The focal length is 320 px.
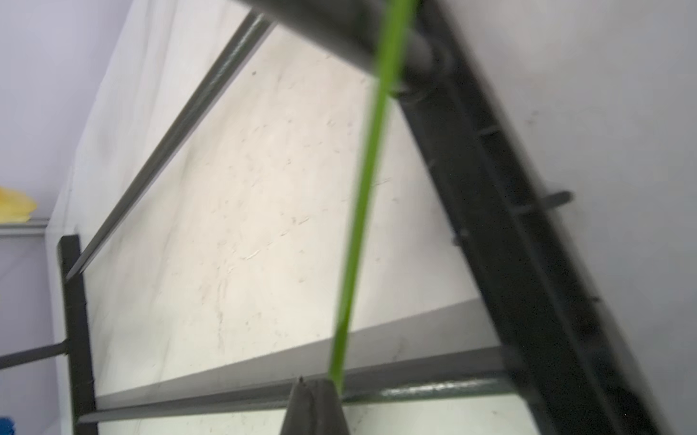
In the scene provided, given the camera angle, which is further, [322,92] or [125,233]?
[125,233]

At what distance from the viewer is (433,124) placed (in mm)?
109

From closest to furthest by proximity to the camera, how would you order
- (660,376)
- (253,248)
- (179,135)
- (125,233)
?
(660,376) < (253,248) < (179,135) < (125,233)

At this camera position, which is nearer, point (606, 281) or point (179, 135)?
point (606, 281)

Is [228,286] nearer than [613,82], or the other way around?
[613,82]

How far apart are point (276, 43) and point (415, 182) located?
12.2 centimetres

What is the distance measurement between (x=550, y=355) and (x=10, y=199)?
0.39 m

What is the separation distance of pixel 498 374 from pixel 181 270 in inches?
9.75

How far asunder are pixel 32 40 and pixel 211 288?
0.39 meters

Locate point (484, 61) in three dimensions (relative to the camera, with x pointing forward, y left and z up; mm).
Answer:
(122, -48, 52)

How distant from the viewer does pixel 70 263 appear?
445 millimetres

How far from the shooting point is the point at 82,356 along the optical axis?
41.9 centimetres

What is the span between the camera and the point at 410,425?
142 mm

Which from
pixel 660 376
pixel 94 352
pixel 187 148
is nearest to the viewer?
pixel 660 376

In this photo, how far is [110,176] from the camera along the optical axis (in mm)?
375

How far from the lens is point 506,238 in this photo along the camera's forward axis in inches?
3.86

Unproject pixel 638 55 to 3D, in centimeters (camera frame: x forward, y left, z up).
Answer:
(10.1, -8.0, 4.2)

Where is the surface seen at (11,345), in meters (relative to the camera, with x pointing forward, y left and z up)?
(0.564, 0.673, -0.240)

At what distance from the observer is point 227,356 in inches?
8.74

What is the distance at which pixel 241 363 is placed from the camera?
0.694ft

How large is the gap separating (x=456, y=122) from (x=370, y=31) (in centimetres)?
4.1

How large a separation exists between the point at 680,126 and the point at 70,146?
2.296 ft

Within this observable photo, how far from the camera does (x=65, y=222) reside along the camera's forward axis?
52.6cm
